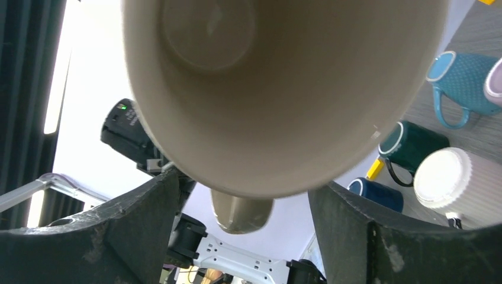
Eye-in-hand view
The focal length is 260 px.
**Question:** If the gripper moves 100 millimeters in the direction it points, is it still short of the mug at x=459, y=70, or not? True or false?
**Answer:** True.

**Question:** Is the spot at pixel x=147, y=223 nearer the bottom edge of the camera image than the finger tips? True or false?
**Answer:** True.

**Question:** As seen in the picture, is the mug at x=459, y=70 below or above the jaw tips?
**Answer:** Above.

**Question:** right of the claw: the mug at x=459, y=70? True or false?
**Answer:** True.

